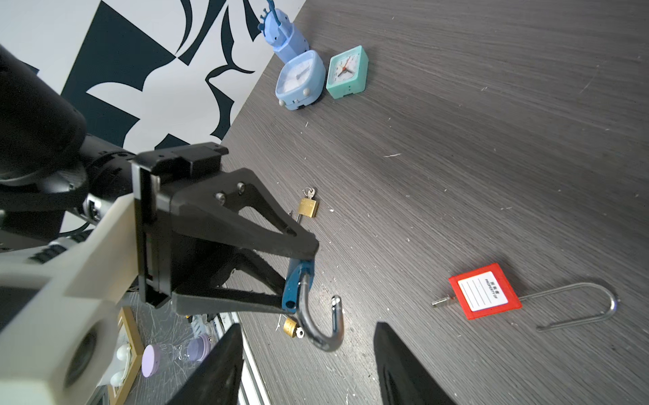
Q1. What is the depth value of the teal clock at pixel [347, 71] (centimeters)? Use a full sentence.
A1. The teal clock at pixel [347, 71] appears at a camera distance of 37 cm.

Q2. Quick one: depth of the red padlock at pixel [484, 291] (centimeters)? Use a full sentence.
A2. The z-distance from the camera to the red padlock at pixel [484, 291] is 22 cm.

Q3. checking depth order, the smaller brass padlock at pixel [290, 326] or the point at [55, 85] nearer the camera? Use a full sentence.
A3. In the depth comparison of the smaller brass padlock at pixel [290, 326] and the point at [55, 85], the closer one is the smaller brass padlock at pixel [290, 326].

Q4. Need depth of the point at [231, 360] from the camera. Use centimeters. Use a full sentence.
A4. Relative to the camera, the point at [231, 360] sits at a depth of 7 cm.

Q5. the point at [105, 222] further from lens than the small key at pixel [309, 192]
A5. no

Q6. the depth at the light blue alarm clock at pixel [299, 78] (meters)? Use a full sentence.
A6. The z-distance from the camera to the light blue alarm clock at pixel [299, 78] is 0.41 m.

